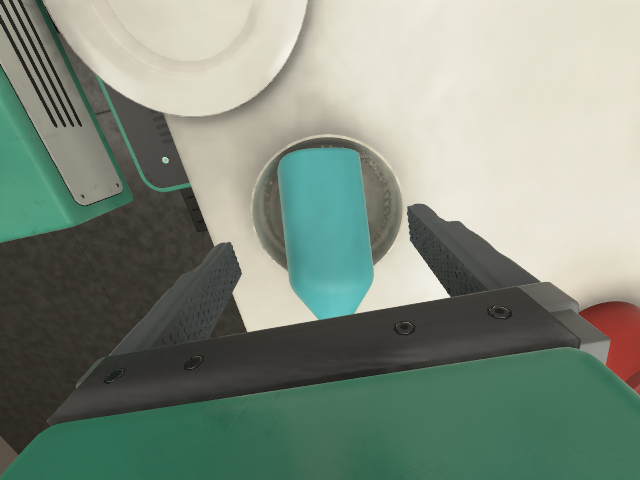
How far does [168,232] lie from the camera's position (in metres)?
1.294

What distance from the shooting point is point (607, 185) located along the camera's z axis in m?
0.280

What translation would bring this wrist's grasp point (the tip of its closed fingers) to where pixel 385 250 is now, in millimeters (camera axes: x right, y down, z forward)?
(57, 8, 72)

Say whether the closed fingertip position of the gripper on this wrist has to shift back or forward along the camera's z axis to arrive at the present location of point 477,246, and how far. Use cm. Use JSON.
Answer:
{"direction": "back", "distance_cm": 7.2}

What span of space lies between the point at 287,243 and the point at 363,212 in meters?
0.061

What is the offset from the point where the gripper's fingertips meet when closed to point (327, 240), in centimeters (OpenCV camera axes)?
(0.5, -0.1, 1.8)

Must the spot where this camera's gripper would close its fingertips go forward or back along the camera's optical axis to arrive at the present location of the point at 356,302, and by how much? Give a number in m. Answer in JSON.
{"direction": "forward", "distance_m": 0.031}

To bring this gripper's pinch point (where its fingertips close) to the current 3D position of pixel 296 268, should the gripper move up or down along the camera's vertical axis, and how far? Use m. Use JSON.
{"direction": "down", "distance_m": 0.019}

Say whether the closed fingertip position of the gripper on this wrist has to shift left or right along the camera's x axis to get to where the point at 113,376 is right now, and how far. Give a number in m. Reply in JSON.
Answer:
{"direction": "left", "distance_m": 0.051}

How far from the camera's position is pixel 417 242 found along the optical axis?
0.165 meters

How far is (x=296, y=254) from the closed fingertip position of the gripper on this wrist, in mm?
30

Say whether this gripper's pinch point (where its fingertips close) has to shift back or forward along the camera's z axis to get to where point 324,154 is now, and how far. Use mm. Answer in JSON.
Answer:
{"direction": "forward", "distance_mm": 22}

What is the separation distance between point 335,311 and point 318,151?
11.5 cm

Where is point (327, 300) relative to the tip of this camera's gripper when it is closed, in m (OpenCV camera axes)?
(0.005, 0.042, 0.022)

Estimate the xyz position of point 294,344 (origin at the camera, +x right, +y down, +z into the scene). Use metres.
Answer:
(-0.006, 0.025, 0.069)

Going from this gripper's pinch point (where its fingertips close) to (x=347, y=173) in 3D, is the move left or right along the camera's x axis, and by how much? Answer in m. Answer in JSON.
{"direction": "right", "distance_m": 0.019}

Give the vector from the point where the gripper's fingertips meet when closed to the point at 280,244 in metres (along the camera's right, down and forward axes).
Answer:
(-0.037, 0.003, 0.089)

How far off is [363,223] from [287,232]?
56 millimetres

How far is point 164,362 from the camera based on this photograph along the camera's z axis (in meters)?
0.073

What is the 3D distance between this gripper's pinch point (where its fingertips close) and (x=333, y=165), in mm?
59
